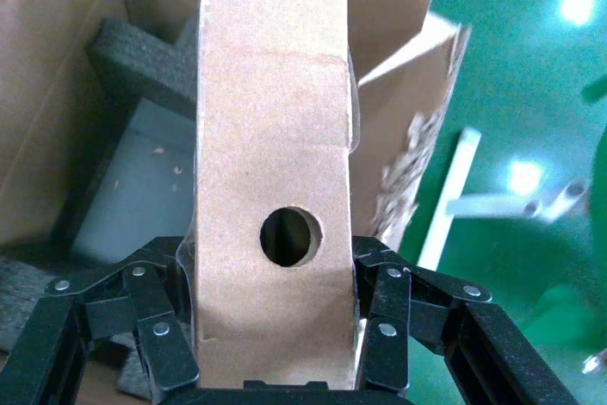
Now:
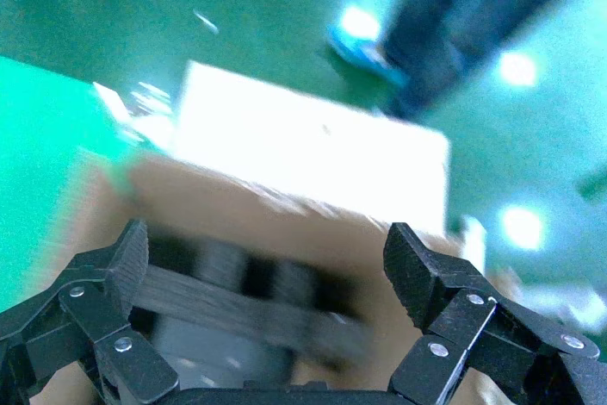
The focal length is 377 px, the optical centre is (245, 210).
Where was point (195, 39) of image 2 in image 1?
out of view
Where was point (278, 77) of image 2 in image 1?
out of view
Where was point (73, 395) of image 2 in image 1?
[19, 108]
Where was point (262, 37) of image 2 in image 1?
out of view
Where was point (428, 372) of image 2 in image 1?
on the gripper
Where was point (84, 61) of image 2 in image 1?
out of view
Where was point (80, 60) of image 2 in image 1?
out of view
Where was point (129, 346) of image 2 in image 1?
on the gripper
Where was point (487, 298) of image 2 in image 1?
on the gripper
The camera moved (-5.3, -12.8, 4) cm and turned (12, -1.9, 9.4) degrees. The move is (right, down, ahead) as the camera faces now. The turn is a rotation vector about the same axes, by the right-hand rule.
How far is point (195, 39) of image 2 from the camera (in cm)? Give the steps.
Same point in image 1: out of view, so can't triangulate
Depth ~ 134.8 cm
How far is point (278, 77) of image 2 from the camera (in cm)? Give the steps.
Same point in image 1: out of view, so can't triangulate
Depth ~ 137.2 cm
